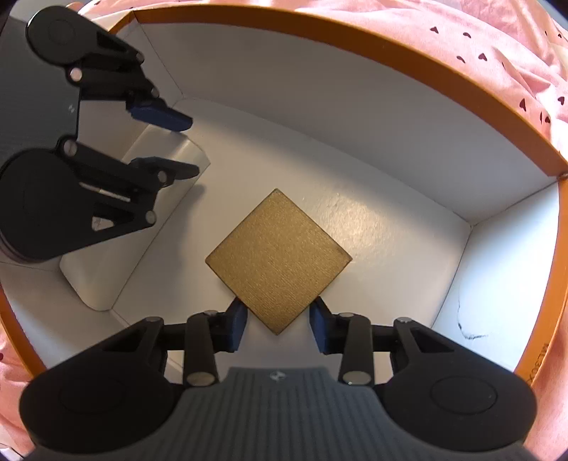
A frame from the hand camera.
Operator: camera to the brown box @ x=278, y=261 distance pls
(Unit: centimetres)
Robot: 13.1
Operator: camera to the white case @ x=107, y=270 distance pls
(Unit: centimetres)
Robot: 17.2
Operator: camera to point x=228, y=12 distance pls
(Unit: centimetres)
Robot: 9.9
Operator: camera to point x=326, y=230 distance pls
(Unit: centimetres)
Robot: 18.5
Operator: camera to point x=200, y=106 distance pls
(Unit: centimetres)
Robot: 21.4
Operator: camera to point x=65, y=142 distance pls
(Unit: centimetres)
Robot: 8.3
